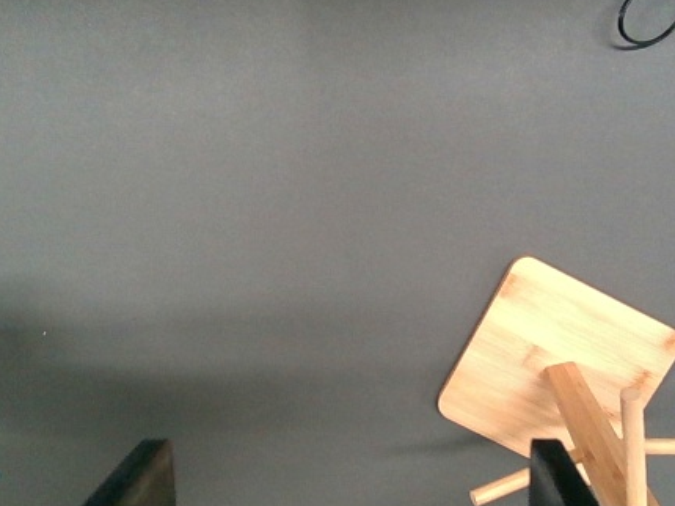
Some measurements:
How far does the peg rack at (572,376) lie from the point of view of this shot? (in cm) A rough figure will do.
49 centimetres
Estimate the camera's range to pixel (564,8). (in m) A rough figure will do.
0.47 metres
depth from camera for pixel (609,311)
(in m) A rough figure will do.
0.50 metres
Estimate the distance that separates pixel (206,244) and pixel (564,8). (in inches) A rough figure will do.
14 inches
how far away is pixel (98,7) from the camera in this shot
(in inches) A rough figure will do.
21 inches
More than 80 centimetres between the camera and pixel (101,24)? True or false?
False
